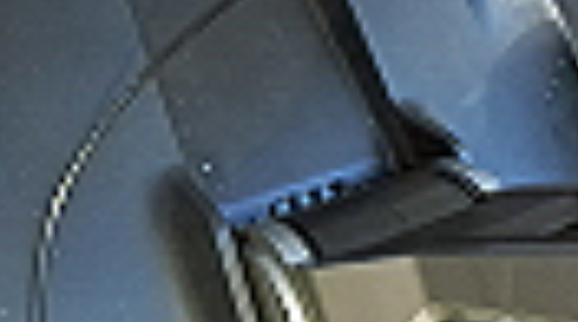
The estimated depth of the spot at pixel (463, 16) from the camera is 55.7 cm.
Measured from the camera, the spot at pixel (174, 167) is 42.3 cm away.
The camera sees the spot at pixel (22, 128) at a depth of 39.1 cm.
